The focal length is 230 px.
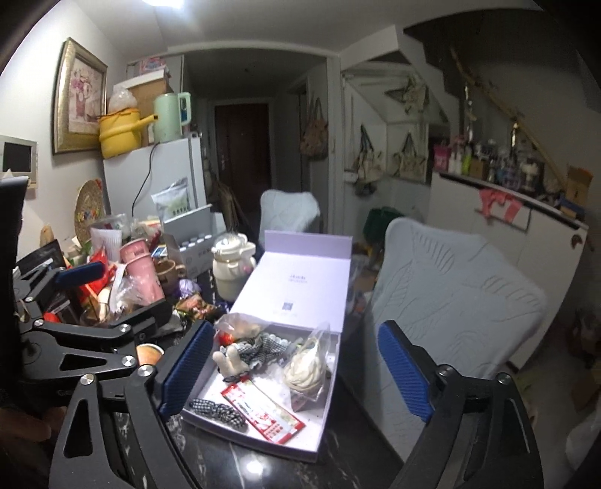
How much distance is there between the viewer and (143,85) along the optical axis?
0.769 metres

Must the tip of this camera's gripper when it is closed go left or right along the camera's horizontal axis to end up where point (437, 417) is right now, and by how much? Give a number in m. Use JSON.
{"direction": "right", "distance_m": 0.045}

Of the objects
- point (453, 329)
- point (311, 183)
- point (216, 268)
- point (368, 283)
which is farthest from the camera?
point (311, 183)

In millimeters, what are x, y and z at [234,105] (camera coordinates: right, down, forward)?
(-1010, -2491, 3135)

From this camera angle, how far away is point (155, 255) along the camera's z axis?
68.1 cm

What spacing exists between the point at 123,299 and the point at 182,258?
249 millimetres

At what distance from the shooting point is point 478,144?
1116mm

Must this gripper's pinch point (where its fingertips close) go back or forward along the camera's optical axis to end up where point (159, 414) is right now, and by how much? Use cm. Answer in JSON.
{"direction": "back", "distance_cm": 7.3}

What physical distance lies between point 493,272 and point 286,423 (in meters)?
0.479

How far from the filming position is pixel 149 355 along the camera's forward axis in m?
0.310

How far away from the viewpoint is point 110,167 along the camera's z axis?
0.769 metres

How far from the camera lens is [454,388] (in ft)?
0.199

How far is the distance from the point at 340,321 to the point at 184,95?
3.791 ft

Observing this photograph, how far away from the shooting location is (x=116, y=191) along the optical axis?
2.711ft

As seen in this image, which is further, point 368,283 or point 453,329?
point 368,283

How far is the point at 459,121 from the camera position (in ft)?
4.132

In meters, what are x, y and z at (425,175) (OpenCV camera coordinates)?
(1.378, -0.872, 2.091)

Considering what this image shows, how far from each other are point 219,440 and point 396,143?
2536 mm

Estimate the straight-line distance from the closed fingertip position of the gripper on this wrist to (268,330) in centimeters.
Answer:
32.4

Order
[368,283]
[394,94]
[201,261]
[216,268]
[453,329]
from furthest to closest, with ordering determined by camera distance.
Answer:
[394,94] > [368,283] > [201,261] > [216,268] > [453,329]

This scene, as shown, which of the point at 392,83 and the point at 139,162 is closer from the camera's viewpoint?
the point at 139,162

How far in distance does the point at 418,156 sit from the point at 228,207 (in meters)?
2.074

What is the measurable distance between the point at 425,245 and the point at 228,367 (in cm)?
49.8

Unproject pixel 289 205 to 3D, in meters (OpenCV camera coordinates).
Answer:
(-0.026, -0.181, 0.815)

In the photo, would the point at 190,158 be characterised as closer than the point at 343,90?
Yes

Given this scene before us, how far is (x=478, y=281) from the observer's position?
1.223 ft

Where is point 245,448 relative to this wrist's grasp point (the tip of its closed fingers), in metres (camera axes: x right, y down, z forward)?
(-0.076, 0.243, 0.116)
